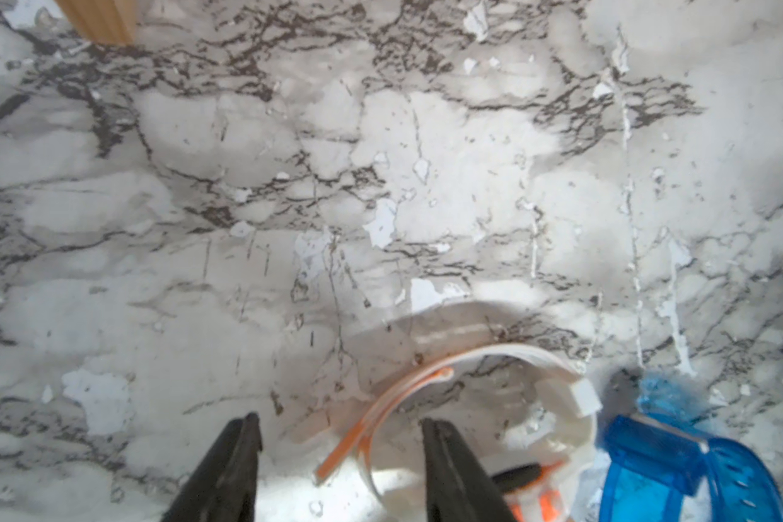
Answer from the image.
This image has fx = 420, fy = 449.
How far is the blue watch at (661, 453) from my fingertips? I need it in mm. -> 99
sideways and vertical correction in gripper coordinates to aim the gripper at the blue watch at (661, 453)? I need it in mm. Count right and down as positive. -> 93, 28
